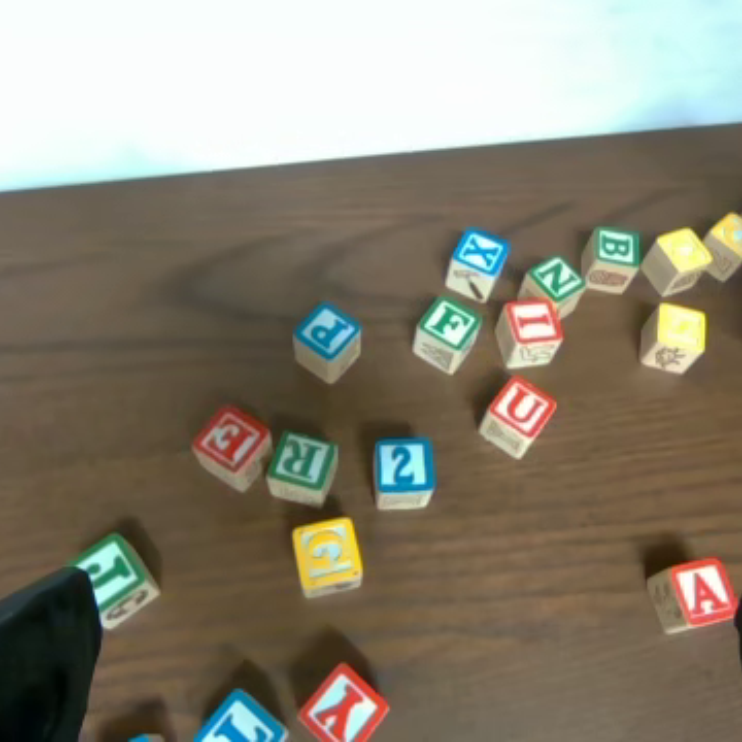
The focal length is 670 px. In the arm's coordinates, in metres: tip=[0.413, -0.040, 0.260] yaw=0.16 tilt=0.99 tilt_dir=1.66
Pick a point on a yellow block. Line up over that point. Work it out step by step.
Yellow block: pixel (328, 555)
Going straight down, the gripper lands at: (350, 710)
Offset right in the image ≈ -0.013 m
Offset up in the image ≈ 0.069 m
Image right, in the arm's axes = (cos(yaw), sin(yaw)) = (cos(0.16), sin(0.16)) = (0.987, 0.159)
Image up, in the arm's axes = (-sin(yaw), cos(yaw)) = (-0.159, 0.987)
Move = offset right × image right + offset up × image up = -0.013 × (0.987, 0.159) + 0.069 × (-0.159, 0.987) = (-0.024, 0.066) m
Goal = tip + move = (0.413, -0.040) + (-0.024, 0.066) = (0.389, 0.026) m
Length of the move = √((-0.024)² + 0.066²) = 0.070 m
Lined up before the move (within 0.02 m)? 0.070 ≥ 0.02, so no
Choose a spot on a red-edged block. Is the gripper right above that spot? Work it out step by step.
Red-edged block: pixel (231, 444)
Going straight down, the gripper lands at: (350, 710)
Offset right in the image ≈ -0.068 m
Offset up in the image ≈ 0.124 m
Image right, in the arm's axes = (cos(yaw), sin(yaw)) = (cos(0.16), sin(0.16)) = (0.987, 0.159)
Image up, in the arm's axes = (-sin(yaw), cos(yaw)) = (-0.159, 0.987)
Move = offset right × image right + offset up × image up = -0.068 × (0.987, 0.159) + 0.124 × (-0.159, 0.987) = (-0.087, 0.112) m
Goal = tip + move = (0.413, -0.040) + (-0.087, 0.112) = (0.326, 0.072) m
Length of the move = √((-0.087)² + 0.112²) = 0.142 m
Lined up (within 0.02 m)? 0.142 ≥ 0.02, so no
